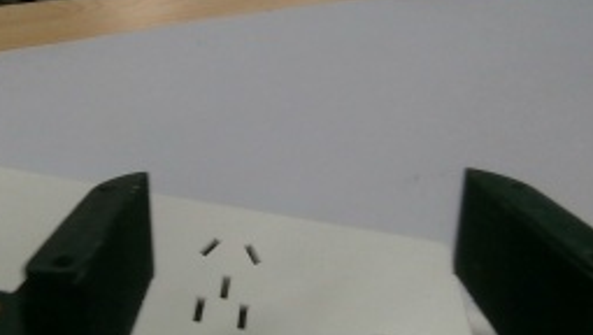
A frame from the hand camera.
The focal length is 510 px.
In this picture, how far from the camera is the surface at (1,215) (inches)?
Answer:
around 6.0 inches
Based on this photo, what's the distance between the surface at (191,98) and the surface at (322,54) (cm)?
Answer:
around 10.0 centimeters
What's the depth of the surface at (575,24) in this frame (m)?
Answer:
around 0.444 meters
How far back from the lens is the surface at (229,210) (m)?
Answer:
around 0.173 meters
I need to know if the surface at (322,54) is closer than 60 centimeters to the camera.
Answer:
yes
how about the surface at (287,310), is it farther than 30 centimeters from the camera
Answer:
no
